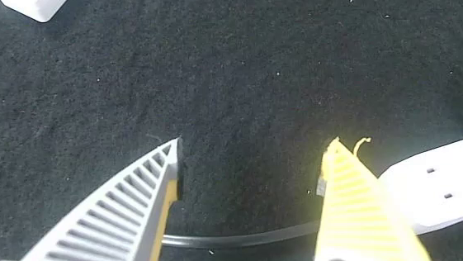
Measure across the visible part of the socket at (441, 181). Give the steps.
Actual size ≈ 3.2 cm
Endpoints: (431, 149), (455, 223)
Size in pixels = sqrt((455 - 431)^2 + (223 - 149)^2) = 78 px
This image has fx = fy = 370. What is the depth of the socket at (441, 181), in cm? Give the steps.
Depth = focal length * actual size / size in pixels = 370 * 3.2 / 78 = 15.2 cm
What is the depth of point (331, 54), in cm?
20.7
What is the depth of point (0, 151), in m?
0.17
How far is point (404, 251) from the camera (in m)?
0.08
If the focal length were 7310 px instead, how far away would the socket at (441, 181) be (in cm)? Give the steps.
Depth = focal length * actual size / size in pixels = 7310 * 3.2 / 78 = 299.9 cm
